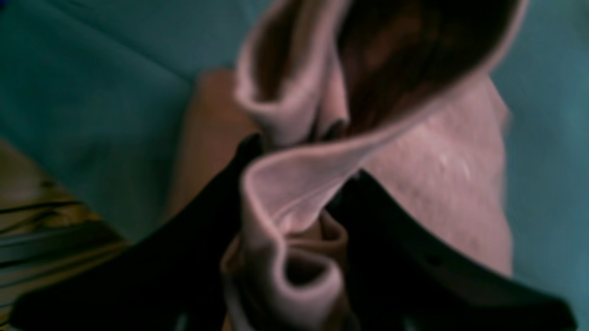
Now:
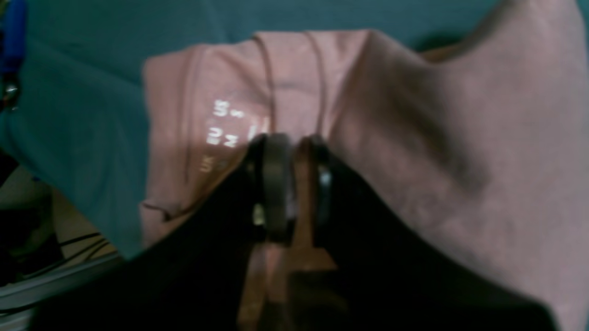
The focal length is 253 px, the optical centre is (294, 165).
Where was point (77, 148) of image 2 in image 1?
[65, 104]
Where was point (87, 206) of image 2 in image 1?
[65, 167]
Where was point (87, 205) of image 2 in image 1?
[65, 166]
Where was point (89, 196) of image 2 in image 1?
[70, 157]
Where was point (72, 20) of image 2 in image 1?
out of view
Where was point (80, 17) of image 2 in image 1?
out of view
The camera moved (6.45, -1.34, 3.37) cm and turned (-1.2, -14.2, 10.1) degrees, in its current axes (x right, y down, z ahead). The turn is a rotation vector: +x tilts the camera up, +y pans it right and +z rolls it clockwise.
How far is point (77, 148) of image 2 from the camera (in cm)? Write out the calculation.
Match in image 1: (65, 104)
Lens distortion: small
With the camera's turn undone = (65, 104) rotated by (1.2, 14.2, -10.1) degrees = (153, 138)
Parallax in x = 153 - 77 = 76 px
Pixels from centre = 153 - 294 = -141 px
Depth = (focal length * move right - pixels from centre * move ahead) / parallax = (253 * 6.45 - (-141) * 3.37) / 76 = (1631.85 - (-475.17)) / 76 = 2107.02 / 76 = 27.7 cm
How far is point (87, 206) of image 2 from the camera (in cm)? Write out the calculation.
Match in image 1: (65, 167)
Lens distortion: small
With the camera's turn undone = (65, 167) rotated by (1.2, 14.2, -10.1) degrees = (162, 191)
Parallax in x = 162 - 87 = 75 px
Pixels from centre = 162 - 294 = -132 px
Depth = (focal length * move right - pixels from centre * move ahead) / parallax = (253 * 6.45 - (-132) * 3.37) / 75 = (1631.85 - (-444.84)) / 75 = 2076.69 / 75 = 27.7 cm
